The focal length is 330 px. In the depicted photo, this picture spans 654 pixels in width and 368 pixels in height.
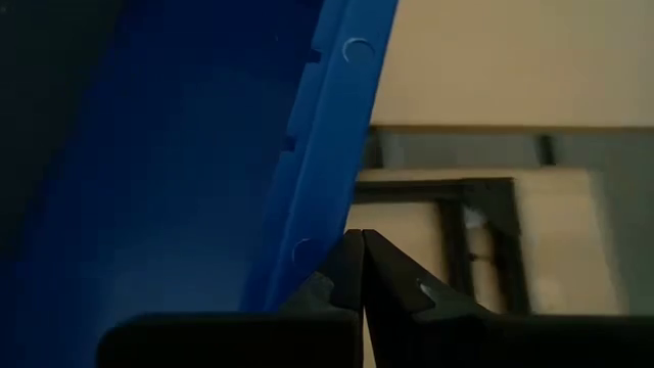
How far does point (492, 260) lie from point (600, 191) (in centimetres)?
16.0

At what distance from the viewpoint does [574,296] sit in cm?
33.2

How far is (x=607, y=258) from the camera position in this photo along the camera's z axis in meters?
0.347

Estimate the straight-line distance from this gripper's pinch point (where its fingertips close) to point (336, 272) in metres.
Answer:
0.037

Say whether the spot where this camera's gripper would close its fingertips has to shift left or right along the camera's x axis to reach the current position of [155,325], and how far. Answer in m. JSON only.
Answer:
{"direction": "left", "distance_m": 0.029}

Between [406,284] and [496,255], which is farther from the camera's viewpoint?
[496,255]

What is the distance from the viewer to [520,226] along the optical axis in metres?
0.337

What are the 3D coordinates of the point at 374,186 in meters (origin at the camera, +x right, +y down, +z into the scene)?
(0.045, 0.001, 0.330)

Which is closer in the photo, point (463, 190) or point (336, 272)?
point (336, 272)

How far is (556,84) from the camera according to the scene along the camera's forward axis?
370 mm

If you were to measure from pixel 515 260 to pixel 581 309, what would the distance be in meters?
0.088

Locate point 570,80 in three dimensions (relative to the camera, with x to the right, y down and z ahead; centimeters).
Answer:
(27.6, -12.0, 37.4)

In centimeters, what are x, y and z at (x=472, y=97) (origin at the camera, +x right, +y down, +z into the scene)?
(15.5, -9.5, 35.6)

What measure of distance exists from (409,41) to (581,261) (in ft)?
0.976

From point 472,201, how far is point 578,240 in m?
0.128

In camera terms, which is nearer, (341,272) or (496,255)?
(341,272)

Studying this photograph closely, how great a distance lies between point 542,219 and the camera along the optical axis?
34.8 cm

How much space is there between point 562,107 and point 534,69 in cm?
5.3

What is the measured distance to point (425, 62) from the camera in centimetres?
36.1

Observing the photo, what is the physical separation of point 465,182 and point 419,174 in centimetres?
4.7

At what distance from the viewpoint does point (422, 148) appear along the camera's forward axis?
35.0 centimetres

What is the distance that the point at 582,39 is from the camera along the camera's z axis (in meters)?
0.389

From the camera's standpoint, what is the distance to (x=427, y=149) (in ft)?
1.151

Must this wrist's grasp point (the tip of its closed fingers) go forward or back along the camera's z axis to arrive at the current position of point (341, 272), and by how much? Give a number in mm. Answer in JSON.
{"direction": "back", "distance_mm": 36}

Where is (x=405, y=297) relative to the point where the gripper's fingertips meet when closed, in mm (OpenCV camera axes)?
(4, 3, -47)
